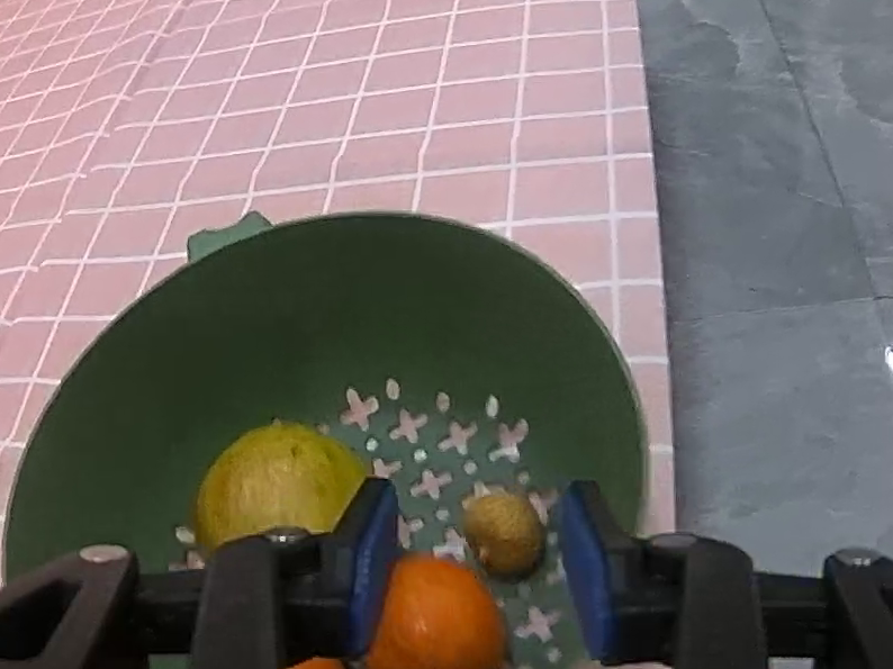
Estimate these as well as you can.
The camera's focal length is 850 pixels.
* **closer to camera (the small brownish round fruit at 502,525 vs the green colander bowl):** the small brownish round fruit
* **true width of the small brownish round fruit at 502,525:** 2.4 cm
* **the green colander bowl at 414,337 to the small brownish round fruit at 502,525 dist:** 7.9 cm
